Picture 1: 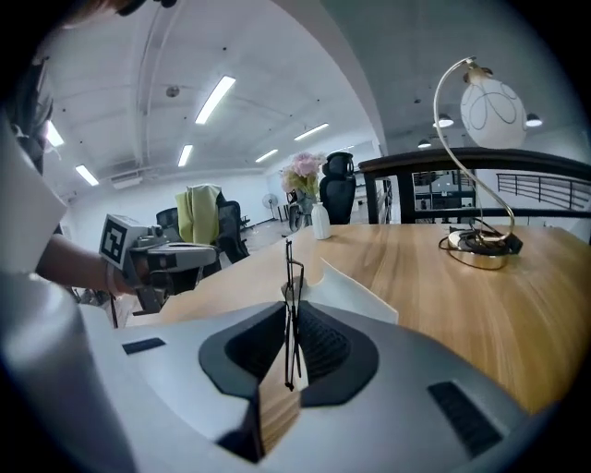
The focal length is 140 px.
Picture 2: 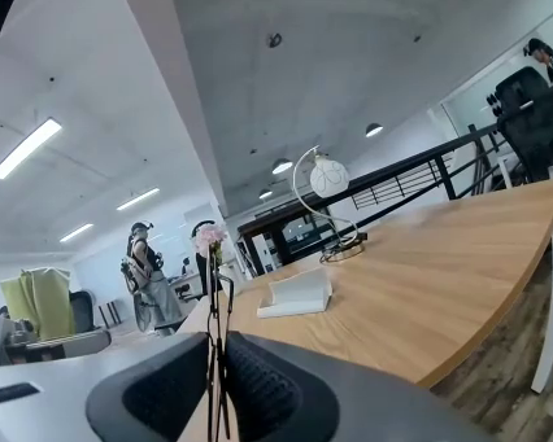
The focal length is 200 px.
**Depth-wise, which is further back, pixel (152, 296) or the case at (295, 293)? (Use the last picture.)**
Pixel (152, 296)

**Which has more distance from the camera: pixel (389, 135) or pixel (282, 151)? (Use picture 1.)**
Pixel (282, 151)

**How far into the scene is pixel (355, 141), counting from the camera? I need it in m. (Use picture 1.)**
3.87 m

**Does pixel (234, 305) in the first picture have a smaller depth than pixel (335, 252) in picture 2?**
Yes

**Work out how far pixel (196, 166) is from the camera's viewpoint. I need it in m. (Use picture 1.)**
4.37 m

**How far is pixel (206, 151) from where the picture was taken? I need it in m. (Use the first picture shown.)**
4.22 m

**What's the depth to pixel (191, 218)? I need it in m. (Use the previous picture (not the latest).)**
0.80 m

